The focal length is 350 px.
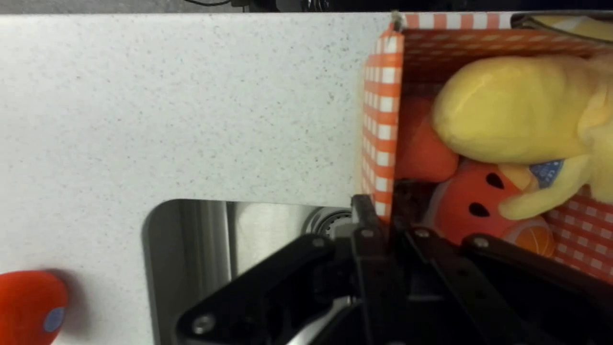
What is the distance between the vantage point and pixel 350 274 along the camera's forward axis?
123 millimetres

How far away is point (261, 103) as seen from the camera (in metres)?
0.279

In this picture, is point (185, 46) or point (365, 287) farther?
point (185, 46)

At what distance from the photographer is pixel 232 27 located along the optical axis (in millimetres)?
267

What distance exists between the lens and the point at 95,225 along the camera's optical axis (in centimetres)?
32.9

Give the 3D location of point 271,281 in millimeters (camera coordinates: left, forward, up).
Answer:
(10, 100, -31)

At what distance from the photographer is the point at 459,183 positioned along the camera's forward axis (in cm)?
19.4

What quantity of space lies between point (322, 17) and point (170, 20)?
0.118m

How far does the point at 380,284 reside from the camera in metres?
0.092

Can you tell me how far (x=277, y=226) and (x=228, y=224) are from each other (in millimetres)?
65

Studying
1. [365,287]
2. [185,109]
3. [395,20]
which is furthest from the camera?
[185,109]

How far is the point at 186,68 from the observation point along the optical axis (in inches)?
11.00

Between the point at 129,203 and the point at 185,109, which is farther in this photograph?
the point at 129,203

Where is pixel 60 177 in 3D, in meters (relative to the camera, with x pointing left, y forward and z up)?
(0.226, 0.320, -0.004)

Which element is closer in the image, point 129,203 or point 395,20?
point 395,20

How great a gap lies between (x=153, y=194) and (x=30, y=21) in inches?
6.68

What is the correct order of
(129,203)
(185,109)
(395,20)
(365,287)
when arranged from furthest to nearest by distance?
(129,203) > (185,109) > (395,20) > (365,287)

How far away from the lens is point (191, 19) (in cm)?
27.0

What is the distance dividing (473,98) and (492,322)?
0.095m

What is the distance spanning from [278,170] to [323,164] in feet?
0.127

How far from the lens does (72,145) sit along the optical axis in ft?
1.017

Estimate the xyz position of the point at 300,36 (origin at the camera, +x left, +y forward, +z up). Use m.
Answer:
(0.006, 0.262, 0.103)

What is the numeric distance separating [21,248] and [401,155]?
37.7 centimetres
